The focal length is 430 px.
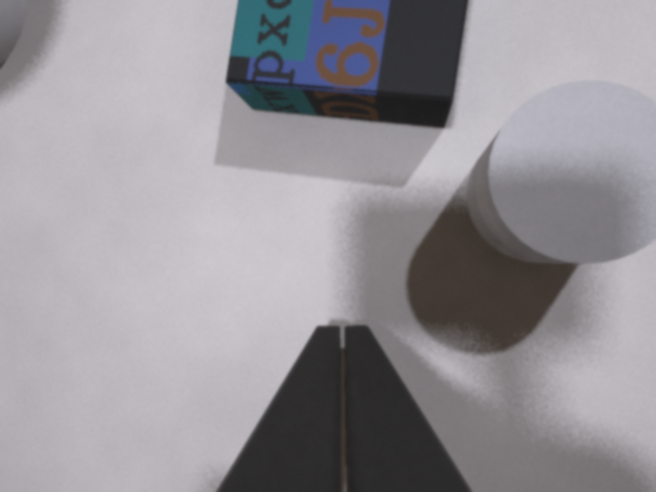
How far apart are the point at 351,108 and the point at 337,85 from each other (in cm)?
1.1

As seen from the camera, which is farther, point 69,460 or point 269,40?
point 69,460

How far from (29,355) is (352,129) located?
12.1 centimetres

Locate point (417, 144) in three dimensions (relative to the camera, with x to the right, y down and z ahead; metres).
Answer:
(0.024, -0.027, 0.114)

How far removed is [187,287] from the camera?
0.407 feet

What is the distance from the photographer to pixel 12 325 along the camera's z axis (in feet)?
0.44

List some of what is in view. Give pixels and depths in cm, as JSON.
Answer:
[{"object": "cylinder", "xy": [570, 176], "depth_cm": 8.1}]

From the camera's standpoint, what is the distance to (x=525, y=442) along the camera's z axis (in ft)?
0.35

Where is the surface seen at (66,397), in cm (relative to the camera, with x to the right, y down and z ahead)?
(-8.0, 4.6, 13.0)

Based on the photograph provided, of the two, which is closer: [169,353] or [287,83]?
[287,83]

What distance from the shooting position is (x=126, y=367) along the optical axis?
0.415ft

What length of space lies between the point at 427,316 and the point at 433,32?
6.8 cm

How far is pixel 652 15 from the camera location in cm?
10.5

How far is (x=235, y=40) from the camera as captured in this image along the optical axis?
4.02 inches

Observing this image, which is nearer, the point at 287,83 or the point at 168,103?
the point at 287,83

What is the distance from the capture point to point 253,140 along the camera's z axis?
122 millimetres

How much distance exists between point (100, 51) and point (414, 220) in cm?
10.9

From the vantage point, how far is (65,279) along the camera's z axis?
131 mm
